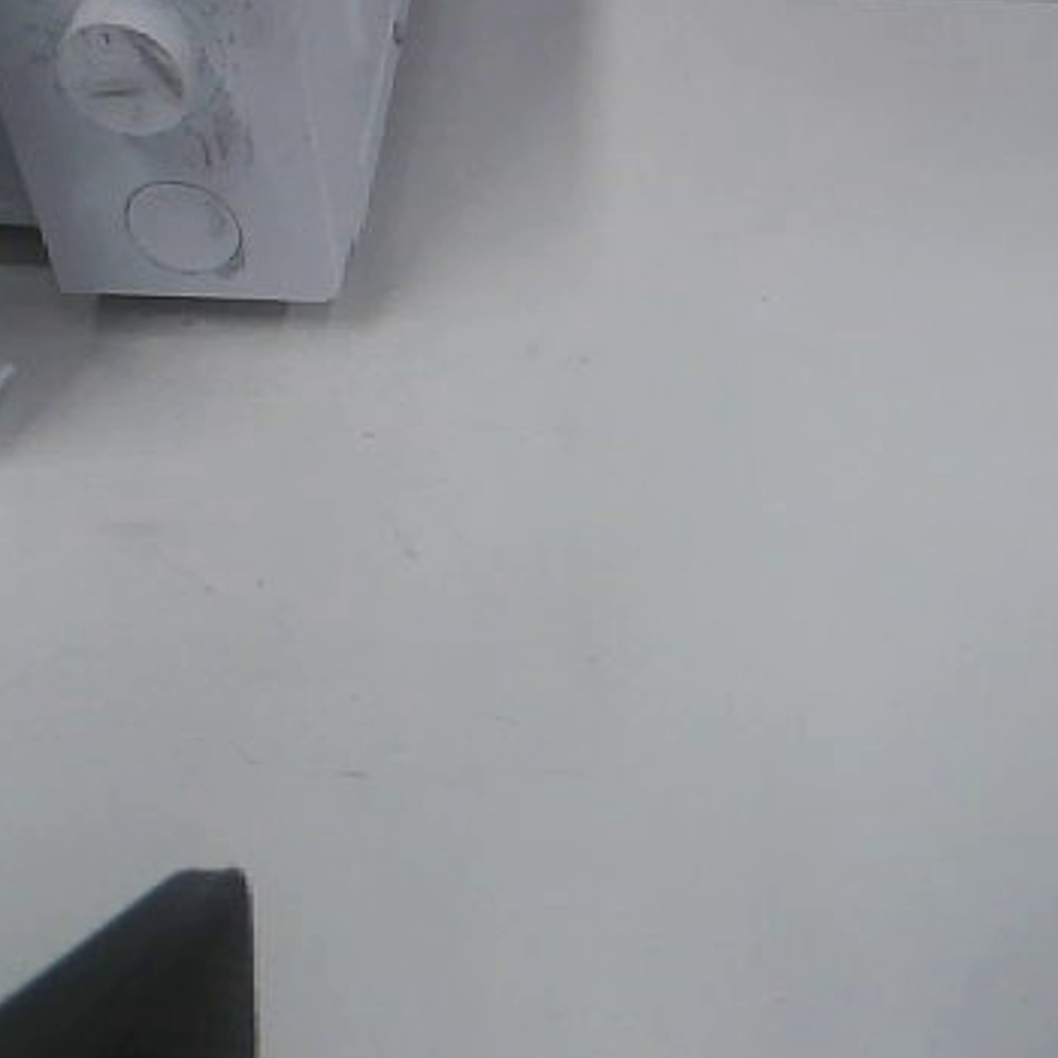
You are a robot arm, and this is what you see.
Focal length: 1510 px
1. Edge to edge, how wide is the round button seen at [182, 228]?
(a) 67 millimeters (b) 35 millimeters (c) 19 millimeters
(b)
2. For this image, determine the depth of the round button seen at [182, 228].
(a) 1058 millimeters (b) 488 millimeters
(b)
